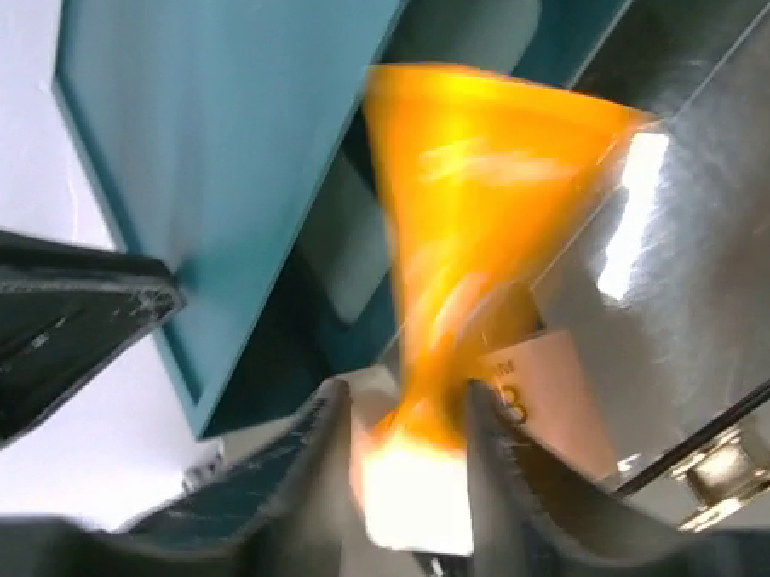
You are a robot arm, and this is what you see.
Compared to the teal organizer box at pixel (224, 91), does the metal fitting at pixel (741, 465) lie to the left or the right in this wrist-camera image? Right.
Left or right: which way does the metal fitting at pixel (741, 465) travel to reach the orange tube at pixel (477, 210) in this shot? Left.
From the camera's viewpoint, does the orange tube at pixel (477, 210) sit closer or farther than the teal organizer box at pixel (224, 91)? Closer.
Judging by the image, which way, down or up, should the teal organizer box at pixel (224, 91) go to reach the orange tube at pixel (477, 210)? Down.
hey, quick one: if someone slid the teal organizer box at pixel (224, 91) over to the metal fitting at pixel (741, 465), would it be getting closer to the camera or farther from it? Closer.
